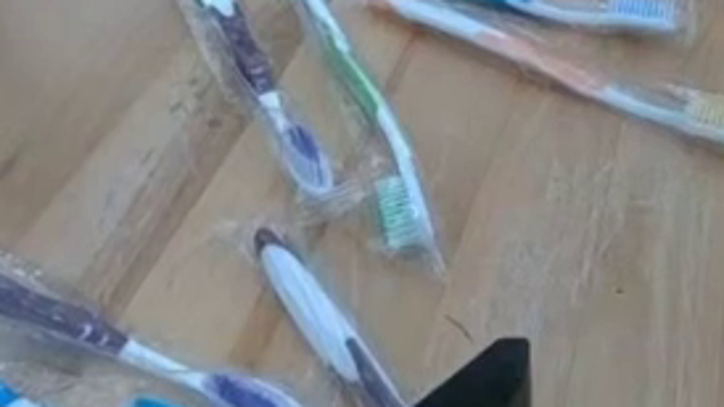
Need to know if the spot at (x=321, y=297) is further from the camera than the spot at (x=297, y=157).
nope
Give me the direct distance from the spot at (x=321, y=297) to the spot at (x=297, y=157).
Around 2.9 inches.
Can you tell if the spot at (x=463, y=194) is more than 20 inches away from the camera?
nope
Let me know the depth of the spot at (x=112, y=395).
About 10.3 inches from the camera.
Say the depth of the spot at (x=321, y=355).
10.4 inches, roughly.
